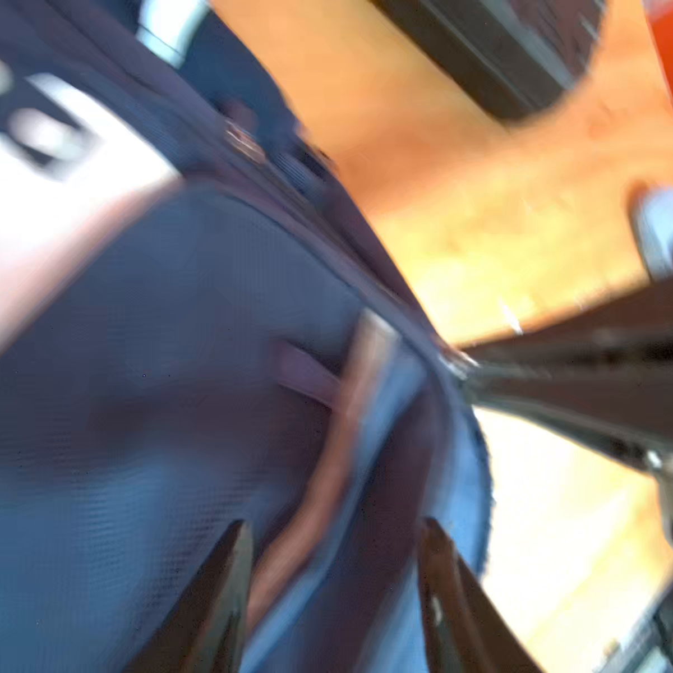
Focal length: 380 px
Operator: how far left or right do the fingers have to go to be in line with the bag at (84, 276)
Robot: Left by 9.1 centimeters
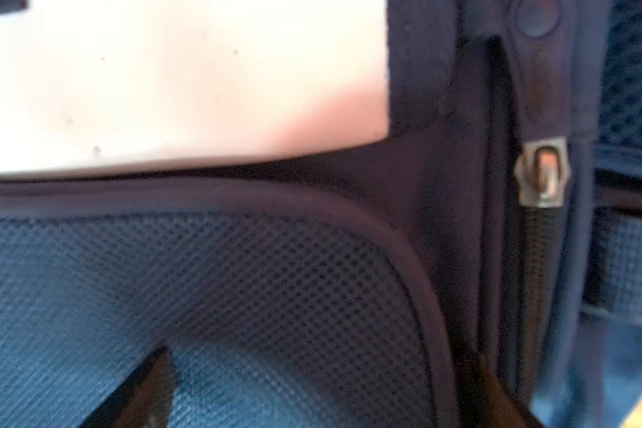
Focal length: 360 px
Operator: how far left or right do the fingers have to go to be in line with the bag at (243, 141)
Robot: Left by 1.3 centimeters
